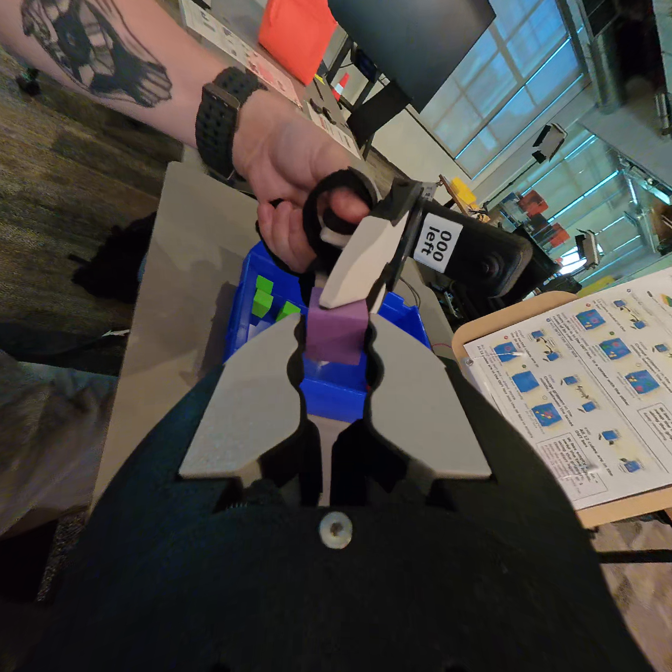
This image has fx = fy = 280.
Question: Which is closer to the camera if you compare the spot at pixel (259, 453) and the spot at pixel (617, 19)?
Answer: The spot at pixel (259, 453).

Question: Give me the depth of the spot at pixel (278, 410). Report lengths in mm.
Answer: ~78mm.

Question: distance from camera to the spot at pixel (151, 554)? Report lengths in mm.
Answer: ~47mm.

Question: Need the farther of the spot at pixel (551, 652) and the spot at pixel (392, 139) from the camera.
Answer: The spot at pixel (392, 139).

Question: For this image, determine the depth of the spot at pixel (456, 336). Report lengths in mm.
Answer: ~540mm.

